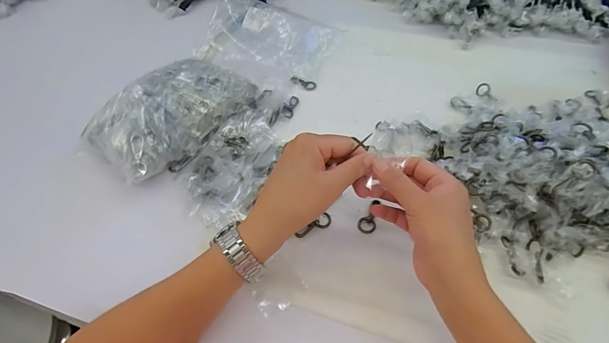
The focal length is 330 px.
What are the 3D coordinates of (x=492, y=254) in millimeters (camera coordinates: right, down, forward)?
(218, 96, 388)

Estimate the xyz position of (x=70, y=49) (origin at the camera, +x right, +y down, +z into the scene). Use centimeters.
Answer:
(-63.3, -33.1, 90.5)

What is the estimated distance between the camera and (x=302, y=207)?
32.0 centimetres

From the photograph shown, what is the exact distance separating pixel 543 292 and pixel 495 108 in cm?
28.2

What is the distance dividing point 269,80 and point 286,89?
0.107 ft

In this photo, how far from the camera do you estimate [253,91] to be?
0.537 metres

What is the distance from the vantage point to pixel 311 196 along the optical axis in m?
0.320

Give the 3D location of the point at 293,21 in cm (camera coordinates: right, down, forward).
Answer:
(-2.1, -29.2, 65.2)

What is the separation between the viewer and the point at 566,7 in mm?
640

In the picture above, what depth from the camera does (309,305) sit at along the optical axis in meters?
0.369

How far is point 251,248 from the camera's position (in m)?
0.314

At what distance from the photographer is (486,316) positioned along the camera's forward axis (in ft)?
0.897

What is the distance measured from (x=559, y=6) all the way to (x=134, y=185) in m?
0.812

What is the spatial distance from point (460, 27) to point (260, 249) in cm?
59.9

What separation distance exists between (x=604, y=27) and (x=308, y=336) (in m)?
0.772

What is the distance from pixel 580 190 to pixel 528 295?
0.424 feet

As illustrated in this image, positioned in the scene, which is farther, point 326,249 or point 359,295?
point 326,249

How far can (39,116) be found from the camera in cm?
100.3

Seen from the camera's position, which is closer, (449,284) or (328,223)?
(449,284)

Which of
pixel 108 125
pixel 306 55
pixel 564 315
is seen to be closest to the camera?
pixel 564 315

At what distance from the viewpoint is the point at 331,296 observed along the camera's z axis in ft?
1.227

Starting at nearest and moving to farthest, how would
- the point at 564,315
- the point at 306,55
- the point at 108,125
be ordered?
1. the point at 564,315
2. the point at 108,125
3. the point at 306,55

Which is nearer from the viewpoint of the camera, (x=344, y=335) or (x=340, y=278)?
(x=344, y=335)
